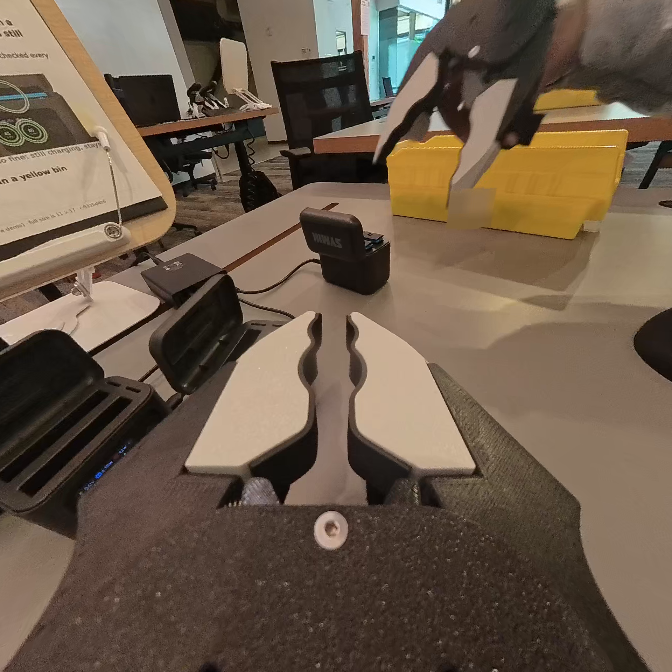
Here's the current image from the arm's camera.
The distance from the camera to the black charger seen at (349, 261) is 29.8 centimetres.
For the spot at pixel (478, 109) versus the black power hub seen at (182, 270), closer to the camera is the spot at pixel (478, 109).
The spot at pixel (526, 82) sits 20.9 centimetres from the camera.
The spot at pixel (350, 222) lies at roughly 25.1 centimetres from the camera.
